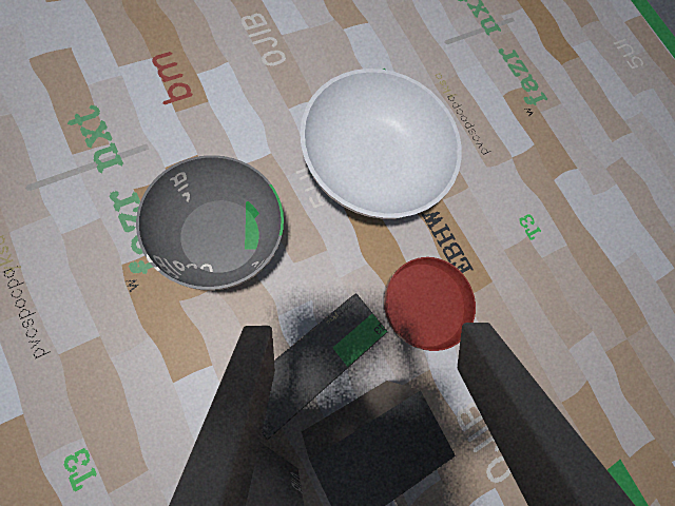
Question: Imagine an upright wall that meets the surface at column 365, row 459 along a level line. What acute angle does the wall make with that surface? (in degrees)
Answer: 90 deg

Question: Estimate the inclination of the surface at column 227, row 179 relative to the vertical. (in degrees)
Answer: 27 deg

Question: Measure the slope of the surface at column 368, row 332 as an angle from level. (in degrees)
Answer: 0 deg

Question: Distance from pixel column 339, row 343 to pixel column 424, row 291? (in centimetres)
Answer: 7.8 cm

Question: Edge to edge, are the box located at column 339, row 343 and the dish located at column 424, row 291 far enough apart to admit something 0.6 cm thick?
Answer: yes

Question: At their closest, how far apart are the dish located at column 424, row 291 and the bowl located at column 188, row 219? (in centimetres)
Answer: 7.8 cm

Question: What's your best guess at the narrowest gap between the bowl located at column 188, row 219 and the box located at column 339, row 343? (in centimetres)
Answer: 4.6 cm

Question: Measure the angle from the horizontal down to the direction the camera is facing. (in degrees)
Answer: 73 deg

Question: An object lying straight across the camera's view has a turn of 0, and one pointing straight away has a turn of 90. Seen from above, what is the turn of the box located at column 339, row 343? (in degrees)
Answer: 40 deg

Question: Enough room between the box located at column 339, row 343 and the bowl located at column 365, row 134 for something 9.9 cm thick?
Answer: no

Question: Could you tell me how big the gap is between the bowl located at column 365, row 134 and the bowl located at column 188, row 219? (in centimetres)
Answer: 2.8 cm

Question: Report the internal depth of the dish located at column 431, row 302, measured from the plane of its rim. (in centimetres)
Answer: 1.1 cm

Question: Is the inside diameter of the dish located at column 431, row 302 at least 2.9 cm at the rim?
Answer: yes

